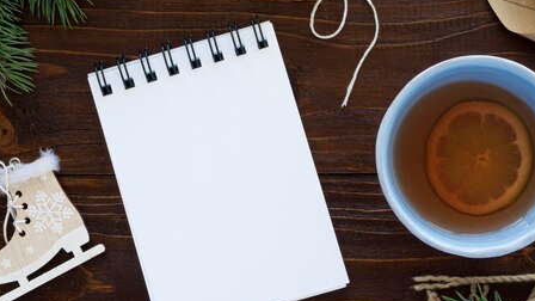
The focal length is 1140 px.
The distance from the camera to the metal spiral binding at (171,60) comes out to 62.2 centimeters.
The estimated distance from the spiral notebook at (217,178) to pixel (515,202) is 16.2 centimeters.
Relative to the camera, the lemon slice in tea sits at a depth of 57.0 centimeters.
